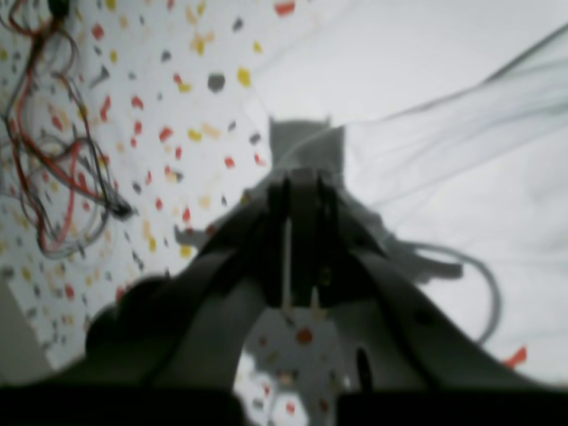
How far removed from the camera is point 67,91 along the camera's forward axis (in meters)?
0.281

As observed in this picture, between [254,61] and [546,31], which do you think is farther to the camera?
[254,61]

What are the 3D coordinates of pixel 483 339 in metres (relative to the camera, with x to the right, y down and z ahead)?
(0.116, 0.074, 0.181)

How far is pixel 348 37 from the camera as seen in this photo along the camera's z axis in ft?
0.620

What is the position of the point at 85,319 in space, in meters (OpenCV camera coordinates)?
(-0.190, 0.102, 0.316)

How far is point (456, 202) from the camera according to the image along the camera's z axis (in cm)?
17.9

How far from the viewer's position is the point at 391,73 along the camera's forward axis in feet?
0.596

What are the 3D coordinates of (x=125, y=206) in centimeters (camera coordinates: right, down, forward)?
(-13.3, -0.6, 27.7)

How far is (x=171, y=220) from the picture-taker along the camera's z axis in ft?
0.857

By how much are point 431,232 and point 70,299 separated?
0.330m

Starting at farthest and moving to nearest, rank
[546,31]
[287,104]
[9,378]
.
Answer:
[9,378]
[287,104]
[546,31]

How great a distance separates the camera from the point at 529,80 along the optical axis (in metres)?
0.155

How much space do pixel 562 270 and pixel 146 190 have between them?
0.926 ft

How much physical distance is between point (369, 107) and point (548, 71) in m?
0.088

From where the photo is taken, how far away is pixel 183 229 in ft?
0.846

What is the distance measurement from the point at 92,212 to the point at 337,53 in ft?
0.805

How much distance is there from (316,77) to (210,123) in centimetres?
8.4

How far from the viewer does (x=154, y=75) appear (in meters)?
0.247

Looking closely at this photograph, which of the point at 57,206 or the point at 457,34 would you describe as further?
the point at 57,206

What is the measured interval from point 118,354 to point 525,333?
0.671 feet

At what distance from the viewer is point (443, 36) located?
16.8cm

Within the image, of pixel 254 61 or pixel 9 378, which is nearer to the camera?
pixel 254 61

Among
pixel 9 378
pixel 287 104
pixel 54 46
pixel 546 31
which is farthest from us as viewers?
pixel 9 378
